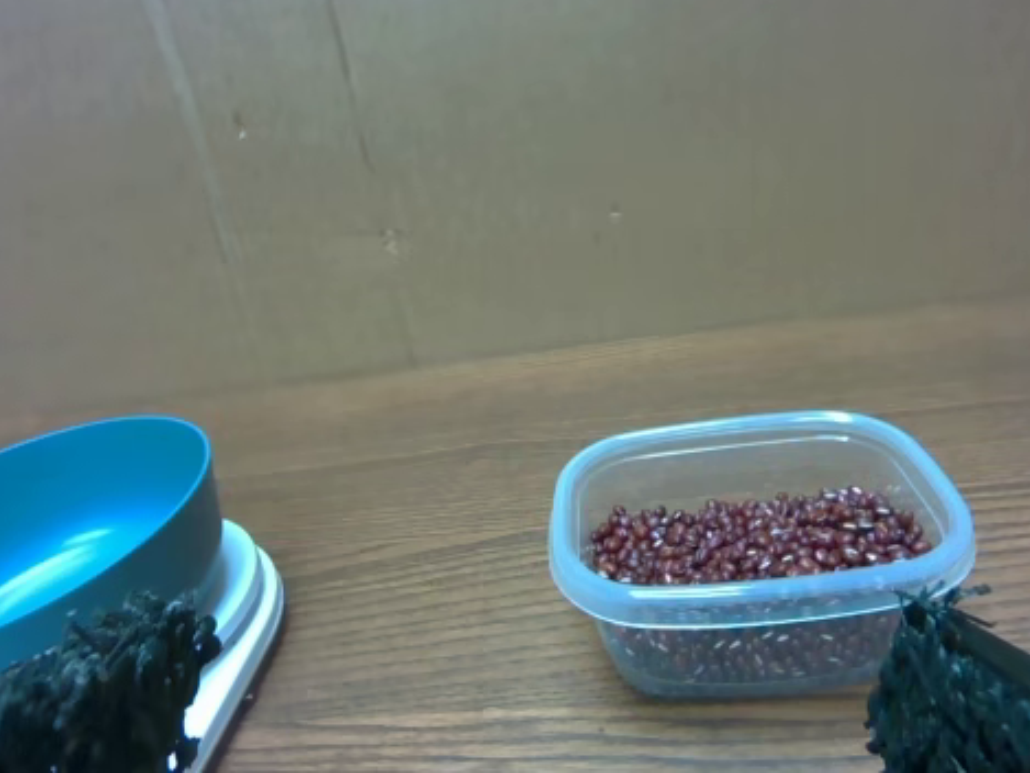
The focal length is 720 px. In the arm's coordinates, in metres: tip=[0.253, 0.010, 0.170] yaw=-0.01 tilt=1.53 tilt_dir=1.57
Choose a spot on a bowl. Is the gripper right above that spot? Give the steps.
Bowl: pixel (769, 637)
Going straight down, the gripper lands: below the picture
Error right in the picture: about 0.060 m
Error up in the picture: about 0.120 m
Picture right, in the arm's axes = (cos(yaw), sin(yaw)) = (cos(-0.01), sin(-0.01)) = (1.000, -0.010)
Picture up, in the arm's axes = (-sin(yaw), cos(yaw)) = (0.010, 1.000)
Move = error right * picture right + error up * picture up = 0.060 * (1.000, -0.010) + 0.120 * (0.010, 1.000) = (0.061, 0.119) m
New position = tip + move = (0.253, 0.010) + (0.061, 0.119) = (0.314, 0.129) m
Distance to move = sqrt(0.061^2 + 0.119^2) = 0.134 m
Lined up (within 0.02 m)? 0.134 >= 0.02, so no
